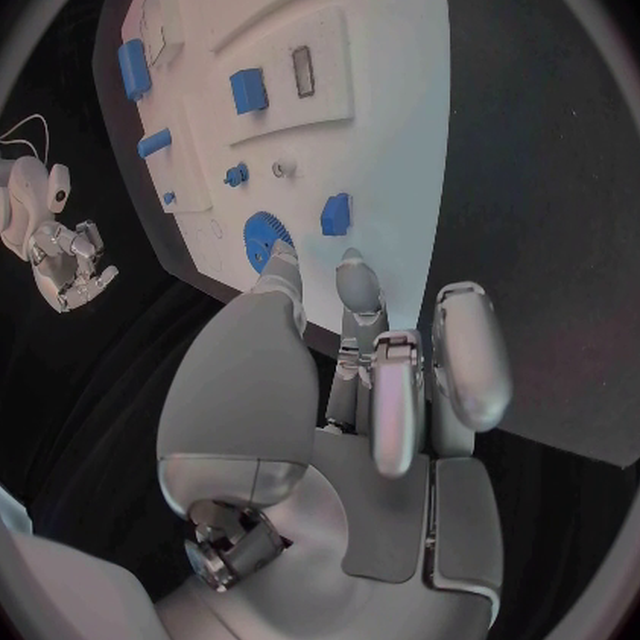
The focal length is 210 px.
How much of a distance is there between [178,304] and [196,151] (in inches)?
40.43

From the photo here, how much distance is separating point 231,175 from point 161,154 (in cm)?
14.7

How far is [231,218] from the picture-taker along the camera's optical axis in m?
0.209

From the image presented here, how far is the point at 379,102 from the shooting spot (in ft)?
0.277

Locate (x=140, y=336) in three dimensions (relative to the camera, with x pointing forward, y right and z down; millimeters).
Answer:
(858, -943, 77)

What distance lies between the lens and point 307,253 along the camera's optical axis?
18.1 cm

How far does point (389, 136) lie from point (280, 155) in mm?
82

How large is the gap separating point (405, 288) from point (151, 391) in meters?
0.886

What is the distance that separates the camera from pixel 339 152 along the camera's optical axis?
0.373ft

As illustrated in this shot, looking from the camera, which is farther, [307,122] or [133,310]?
[133,310]

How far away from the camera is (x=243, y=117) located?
12.0cm

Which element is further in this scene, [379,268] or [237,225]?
[237,225]

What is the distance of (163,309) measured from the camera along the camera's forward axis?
3.224ft

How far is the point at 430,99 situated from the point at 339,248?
0.105 m

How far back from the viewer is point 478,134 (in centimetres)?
6.8

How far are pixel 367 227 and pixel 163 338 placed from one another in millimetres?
1029

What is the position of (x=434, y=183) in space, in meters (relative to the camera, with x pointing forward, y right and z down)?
(0.096, 0.063, -0.060)

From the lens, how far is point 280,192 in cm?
15.6

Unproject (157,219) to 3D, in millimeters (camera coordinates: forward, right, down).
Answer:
(346, -348, -169)

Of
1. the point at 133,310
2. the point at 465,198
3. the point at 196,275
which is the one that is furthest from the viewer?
the point at 133,310

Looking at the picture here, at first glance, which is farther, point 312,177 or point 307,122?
point 312,177

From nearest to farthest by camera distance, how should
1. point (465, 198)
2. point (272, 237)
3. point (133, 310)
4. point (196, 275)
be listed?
point (465, 198), point (272, 237), point (196, 275), point (133, 310)

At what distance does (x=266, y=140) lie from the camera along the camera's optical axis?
5.21 inches
